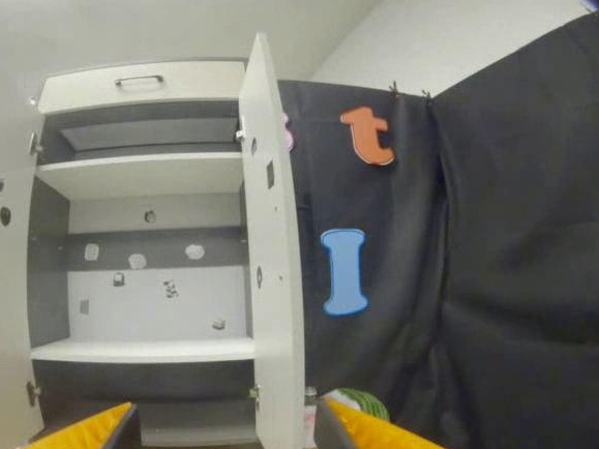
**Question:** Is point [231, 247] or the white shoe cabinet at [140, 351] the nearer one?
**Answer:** white shoe cabinet at [140, 351]

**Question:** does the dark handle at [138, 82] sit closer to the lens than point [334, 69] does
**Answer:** Yes

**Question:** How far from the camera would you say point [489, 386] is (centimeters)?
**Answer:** 93.0

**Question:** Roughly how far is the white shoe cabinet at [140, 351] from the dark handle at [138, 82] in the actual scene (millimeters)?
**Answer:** 744

